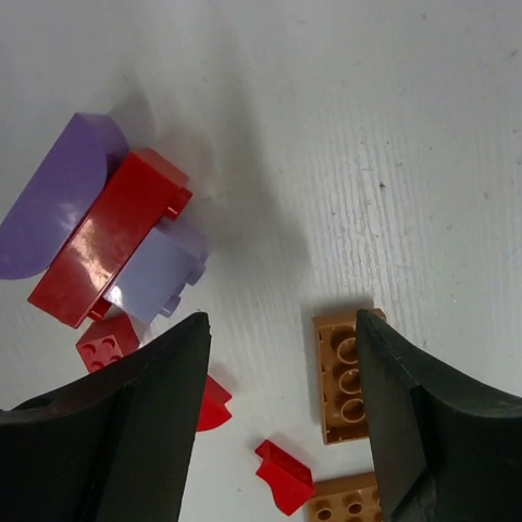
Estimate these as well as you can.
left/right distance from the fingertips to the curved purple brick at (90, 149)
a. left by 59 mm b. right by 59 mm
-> a
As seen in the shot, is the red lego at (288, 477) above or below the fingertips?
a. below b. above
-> a
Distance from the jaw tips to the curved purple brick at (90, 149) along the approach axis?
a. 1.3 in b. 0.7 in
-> a
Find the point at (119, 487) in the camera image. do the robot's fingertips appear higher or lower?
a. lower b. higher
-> b
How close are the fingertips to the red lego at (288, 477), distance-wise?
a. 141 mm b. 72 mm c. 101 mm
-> c
